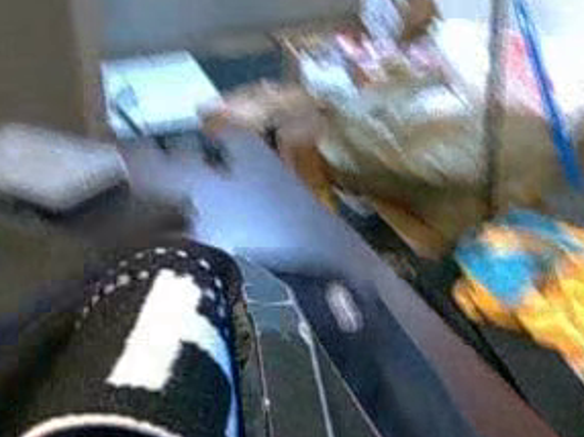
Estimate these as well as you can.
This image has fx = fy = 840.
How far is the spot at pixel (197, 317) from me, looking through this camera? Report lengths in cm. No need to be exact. 8 centimetres
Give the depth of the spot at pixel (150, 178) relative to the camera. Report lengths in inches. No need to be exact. 32 inches
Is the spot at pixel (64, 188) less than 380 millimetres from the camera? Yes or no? no
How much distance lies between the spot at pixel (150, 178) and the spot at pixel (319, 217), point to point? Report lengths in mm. 180 millimetres
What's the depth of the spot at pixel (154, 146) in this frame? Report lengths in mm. 881 millimetres
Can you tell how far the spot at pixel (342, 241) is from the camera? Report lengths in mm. 696 millimetres
